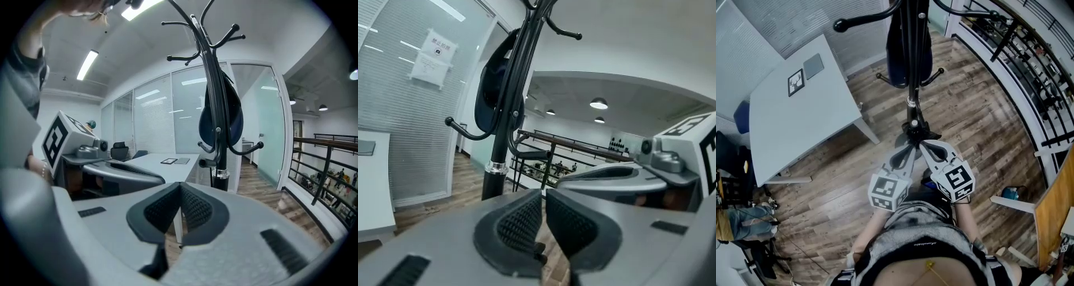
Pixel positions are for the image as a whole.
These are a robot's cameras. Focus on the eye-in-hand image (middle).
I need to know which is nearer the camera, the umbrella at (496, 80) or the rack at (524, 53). The closer one is the rack.
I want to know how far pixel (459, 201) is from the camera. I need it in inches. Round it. 49 in from the camera.
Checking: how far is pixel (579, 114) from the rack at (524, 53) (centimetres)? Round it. Estimated: 465 cm.
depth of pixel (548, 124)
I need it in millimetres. The depth is 5280 mm.
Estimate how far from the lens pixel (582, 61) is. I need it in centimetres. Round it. Maybe 158 cm.
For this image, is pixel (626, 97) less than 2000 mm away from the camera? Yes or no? no
